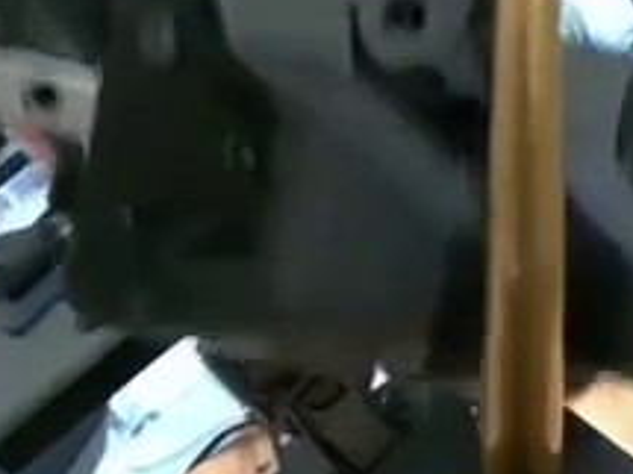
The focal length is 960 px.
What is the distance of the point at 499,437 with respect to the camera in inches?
3.30

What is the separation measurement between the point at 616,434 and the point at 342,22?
0.385 metres

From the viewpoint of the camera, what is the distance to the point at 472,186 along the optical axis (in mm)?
120

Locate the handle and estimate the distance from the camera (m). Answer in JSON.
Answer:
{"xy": [531, 98], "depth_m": 0.086}

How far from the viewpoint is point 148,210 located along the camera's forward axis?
5.45 inches

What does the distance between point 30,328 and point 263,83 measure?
3.137 feet

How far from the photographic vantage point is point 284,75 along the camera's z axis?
0.430ft

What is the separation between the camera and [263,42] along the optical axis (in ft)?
0.430

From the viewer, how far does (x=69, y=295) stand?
0.471ft

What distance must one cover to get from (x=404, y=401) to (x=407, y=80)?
42.1 centimetres

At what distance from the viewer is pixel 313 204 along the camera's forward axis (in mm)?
128

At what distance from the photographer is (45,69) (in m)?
0.153

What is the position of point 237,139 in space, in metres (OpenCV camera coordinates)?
(-0.011, -0.013, 0.136)

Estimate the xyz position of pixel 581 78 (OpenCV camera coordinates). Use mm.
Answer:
(42, -25, 148)
